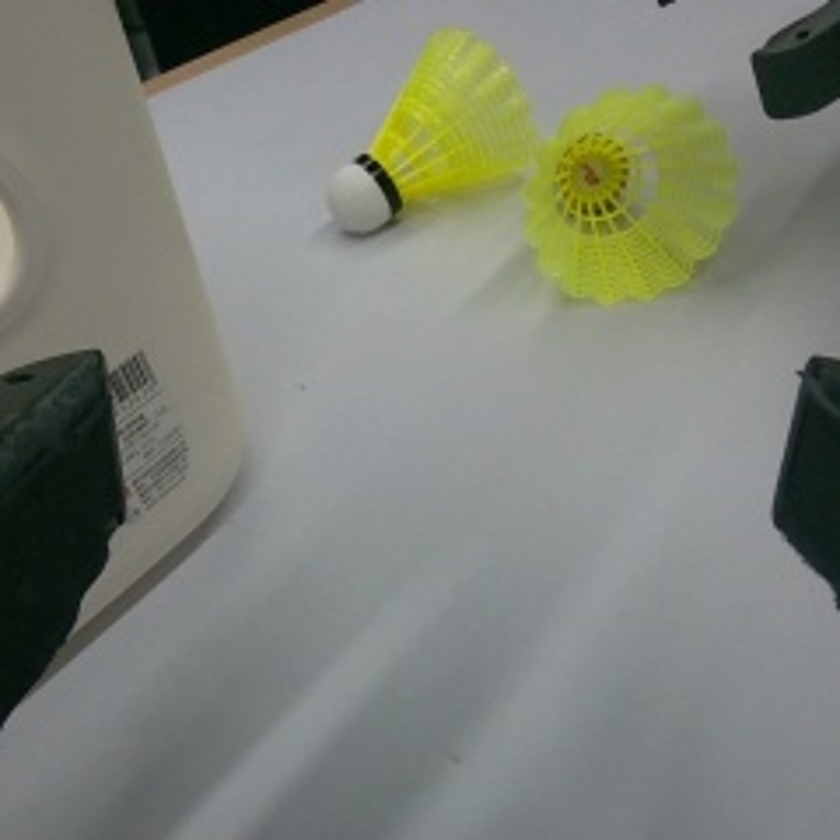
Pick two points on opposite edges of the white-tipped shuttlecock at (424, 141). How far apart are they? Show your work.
Real size: about 4.7 cm
Opposite edges: (385, 115), (484, 182)
Size in pixels = sqrt((484 - 385)^2 + (182 - 115)^2) = 120 px
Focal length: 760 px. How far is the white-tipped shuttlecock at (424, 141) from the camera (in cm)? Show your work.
Distance from the camera = focal length * real size / size in pixels = 760 * 4.7 / 120 = 29.8 cm
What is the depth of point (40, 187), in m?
0.128
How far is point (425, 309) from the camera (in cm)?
26.0
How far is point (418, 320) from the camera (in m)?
0.256
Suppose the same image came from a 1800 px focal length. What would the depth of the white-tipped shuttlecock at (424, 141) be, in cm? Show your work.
Distance from the camera = focal length * real size / size in pixels = 1800 * 4.7 / 120 = 70.5 cm
